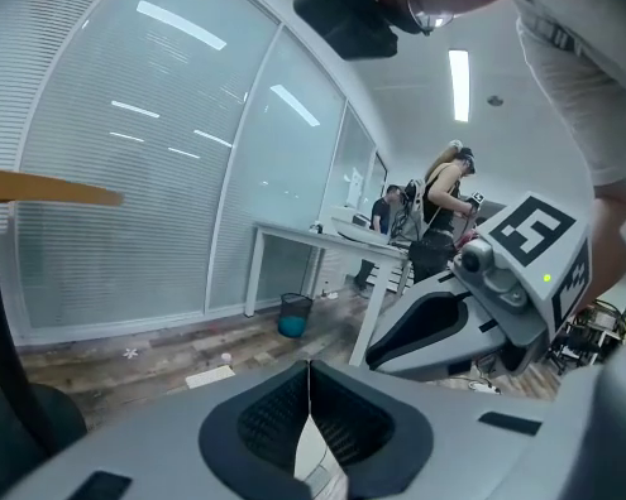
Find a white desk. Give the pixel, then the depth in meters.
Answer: 328,239, 1.03 m
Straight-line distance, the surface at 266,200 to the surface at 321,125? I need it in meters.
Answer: Around 0.98 m
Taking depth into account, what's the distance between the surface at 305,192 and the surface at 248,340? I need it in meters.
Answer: Around 1.35 m
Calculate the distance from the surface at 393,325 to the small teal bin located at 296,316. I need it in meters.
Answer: Around 1.24 m
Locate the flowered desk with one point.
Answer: This photo doesn't show any flowered desk.
